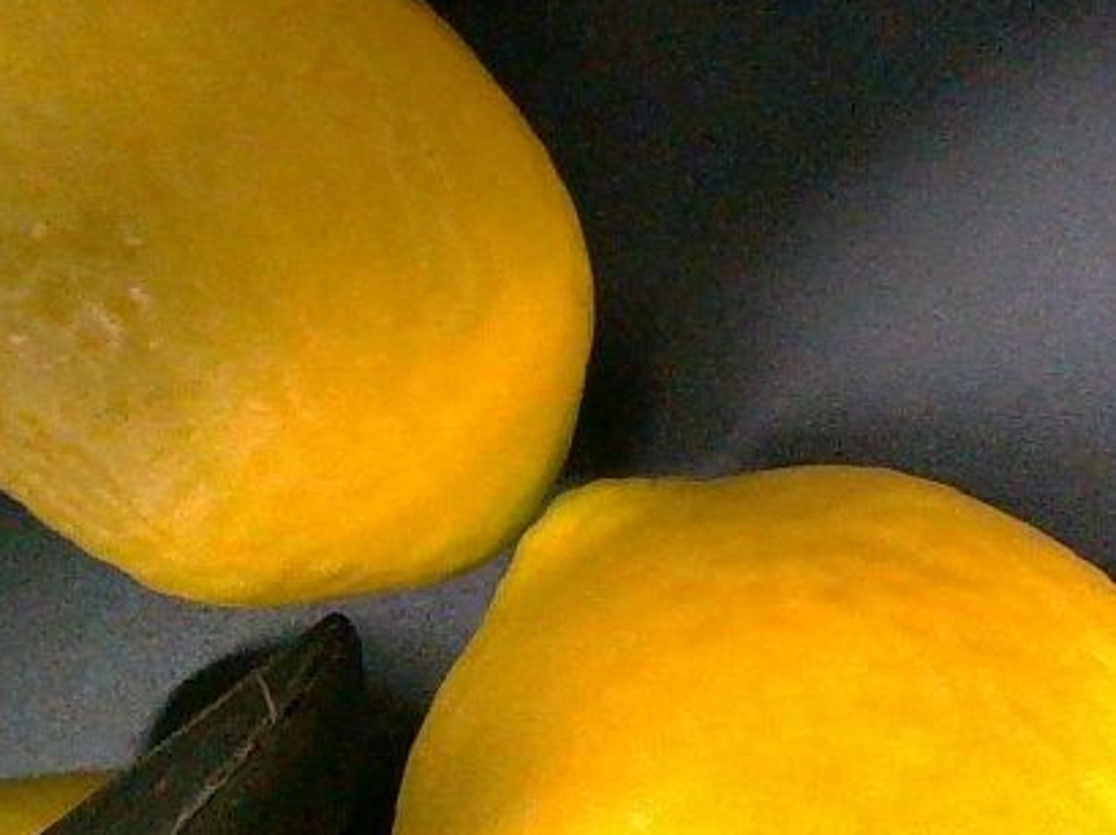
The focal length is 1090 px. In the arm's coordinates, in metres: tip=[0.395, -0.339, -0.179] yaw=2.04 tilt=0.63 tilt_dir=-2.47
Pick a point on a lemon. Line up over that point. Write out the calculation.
Lemon: pixel (216, 257)
Where the gripper would land: (802, 663)
Gap right in the image: about -0.037 m
Gap up in the image: about 0.030 m
Image right, in the arm's axes = (cos(yaw), sin(yaw)) = (cos(2.04), sin(2.04)) = (-0.452, 0.892)
Image up, in the arm's axes = (-sin(yaw), cos(yaw)) = (-0.892, -0.452)
Move = gap right * image right + gap up * image up = -0.037 * (-0.452, 0.892) + 0.030 * (-0.892, -0.452) = (-0.010, -0.047) m
New position = tip + move = (0.395, -0.339) + (-0.010, -0.047) = (0.385, -0.386) m
Distance to move = sqrt((-0.010)^2 + (-0.047)^2) = 0.048 m
Already lined up (within 0.02 m)? 0.048 >= 0.02, so no
